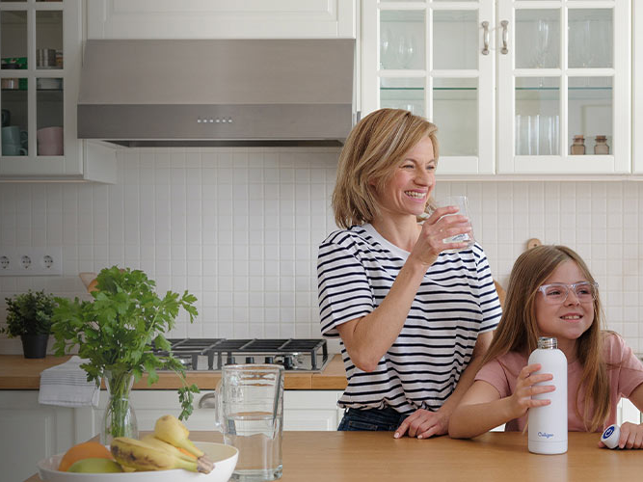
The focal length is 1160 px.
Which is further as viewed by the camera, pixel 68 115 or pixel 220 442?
pixel 68 115

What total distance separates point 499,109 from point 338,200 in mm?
1311

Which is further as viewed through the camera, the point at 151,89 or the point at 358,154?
the point at 151,89

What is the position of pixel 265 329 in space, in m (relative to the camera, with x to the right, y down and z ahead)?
(-0.16, 0.25, 3.25)

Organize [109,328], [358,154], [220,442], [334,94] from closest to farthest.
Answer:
1. [109,328]
2. [220,442]
3. [358,154]
4. [334,94]

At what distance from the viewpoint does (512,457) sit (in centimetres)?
139

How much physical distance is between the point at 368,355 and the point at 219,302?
171cm

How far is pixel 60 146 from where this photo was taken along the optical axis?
9.71ft

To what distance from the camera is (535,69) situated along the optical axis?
9.60ft

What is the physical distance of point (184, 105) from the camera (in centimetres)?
282

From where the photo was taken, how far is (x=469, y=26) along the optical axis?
2.95 metres

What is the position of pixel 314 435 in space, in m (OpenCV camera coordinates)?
(-0.01, 0.26, 1.56)

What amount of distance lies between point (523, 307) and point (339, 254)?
267 mm

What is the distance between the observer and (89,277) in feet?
10.5

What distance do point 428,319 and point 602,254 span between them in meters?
1.62

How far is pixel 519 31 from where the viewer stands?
297 cm

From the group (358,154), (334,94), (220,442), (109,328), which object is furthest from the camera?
(334,94)

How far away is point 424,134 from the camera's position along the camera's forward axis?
63.6 inches

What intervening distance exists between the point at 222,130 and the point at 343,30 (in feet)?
1.30

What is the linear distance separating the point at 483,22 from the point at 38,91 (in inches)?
44.9

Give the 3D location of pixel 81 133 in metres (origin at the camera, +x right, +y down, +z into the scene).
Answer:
(-0.59, -0.26, 2.86)

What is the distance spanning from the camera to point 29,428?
9.05 feet

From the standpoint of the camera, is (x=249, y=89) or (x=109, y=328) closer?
(x=109, y=328)
